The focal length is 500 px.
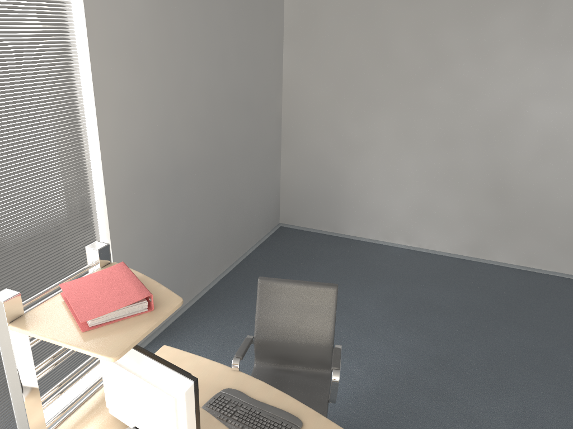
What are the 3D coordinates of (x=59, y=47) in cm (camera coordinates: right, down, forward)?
(-133, -98, 292)

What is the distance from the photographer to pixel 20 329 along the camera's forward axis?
68.3 inches

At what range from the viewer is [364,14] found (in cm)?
529

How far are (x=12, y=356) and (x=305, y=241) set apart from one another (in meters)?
4.45

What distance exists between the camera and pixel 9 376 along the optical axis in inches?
73.6

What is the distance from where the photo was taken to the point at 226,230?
5.15 meters

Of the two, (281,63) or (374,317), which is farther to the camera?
(281,63)

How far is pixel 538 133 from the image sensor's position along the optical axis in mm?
5037

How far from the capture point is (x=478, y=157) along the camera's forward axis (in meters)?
5.33

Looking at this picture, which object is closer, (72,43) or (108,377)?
(108,377)

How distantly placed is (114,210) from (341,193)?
3203 mm

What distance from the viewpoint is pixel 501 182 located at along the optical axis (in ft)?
17.5

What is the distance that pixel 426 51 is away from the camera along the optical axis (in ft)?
17.0

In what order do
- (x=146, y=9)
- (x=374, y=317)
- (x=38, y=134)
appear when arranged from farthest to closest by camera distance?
(x=374, y=317) > (x=146, y=9) > (x=38, y=134)

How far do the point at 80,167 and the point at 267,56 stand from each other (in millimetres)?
2822

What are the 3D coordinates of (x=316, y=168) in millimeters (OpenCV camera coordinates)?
(367, -566, 6088)

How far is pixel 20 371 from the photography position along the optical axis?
185 centimetres

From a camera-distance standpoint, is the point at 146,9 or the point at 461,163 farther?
the point at 461,163

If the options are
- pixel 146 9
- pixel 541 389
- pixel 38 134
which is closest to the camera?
pixel 38 134

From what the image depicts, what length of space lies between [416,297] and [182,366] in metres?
2.86

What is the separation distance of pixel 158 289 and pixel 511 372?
3.07m

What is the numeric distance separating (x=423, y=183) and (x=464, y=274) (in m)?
1.11

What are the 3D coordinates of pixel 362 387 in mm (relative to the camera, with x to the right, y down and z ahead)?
(558, 1280, 3654)
